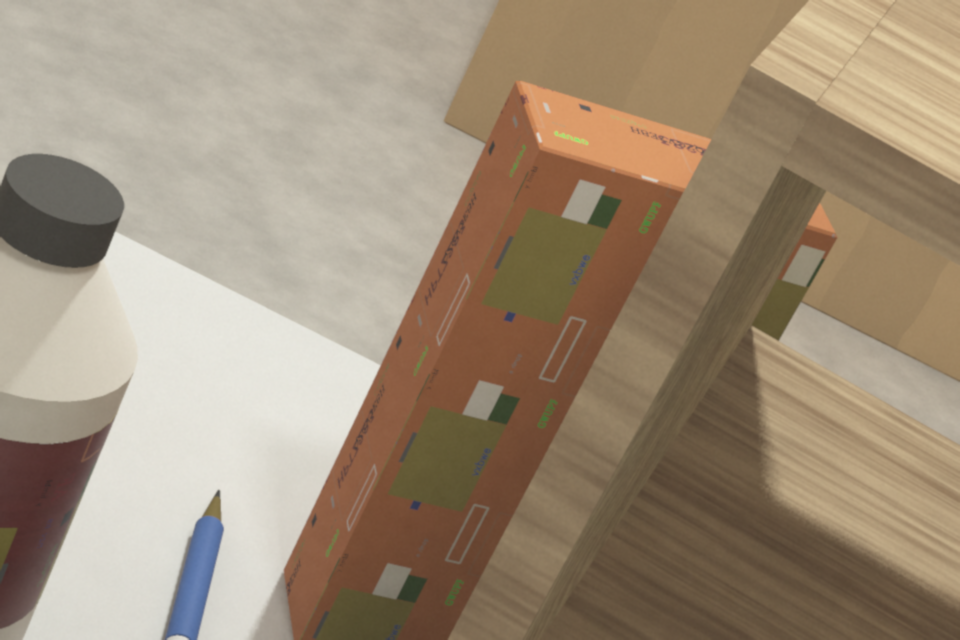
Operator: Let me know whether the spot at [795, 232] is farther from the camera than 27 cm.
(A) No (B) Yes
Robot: B
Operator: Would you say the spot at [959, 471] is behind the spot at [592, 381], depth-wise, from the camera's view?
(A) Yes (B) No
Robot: A
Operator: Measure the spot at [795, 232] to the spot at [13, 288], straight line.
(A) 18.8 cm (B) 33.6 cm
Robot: A
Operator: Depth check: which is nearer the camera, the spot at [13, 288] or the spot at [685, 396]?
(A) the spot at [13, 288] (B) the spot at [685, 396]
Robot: B
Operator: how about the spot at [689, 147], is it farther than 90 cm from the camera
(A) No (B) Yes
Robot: A
